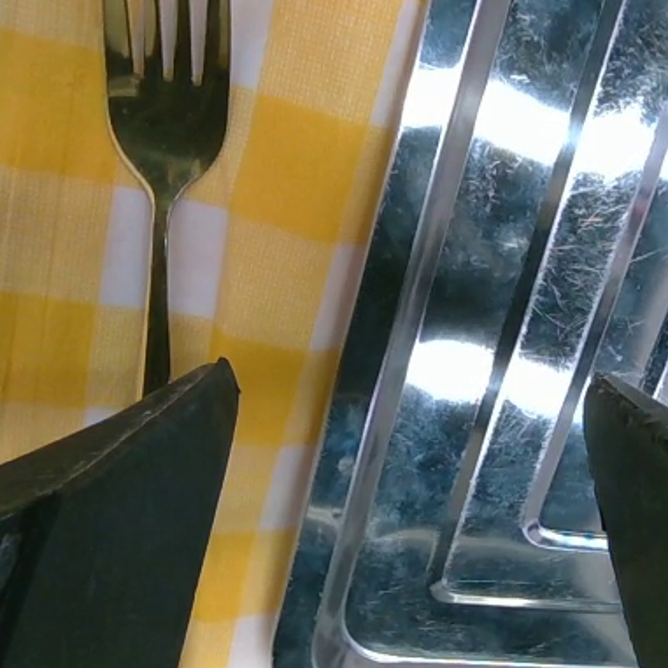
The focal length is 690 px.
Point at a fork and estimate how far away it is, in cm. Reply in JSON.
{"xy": [167, 116], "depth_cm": 13.7}
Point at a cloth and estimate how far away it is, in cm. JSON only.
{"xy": [7, 213], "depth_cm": 13.7}
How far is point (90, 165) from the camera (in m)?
0.138
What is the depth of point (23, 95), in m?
0.131
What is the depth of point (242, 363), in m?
0.156
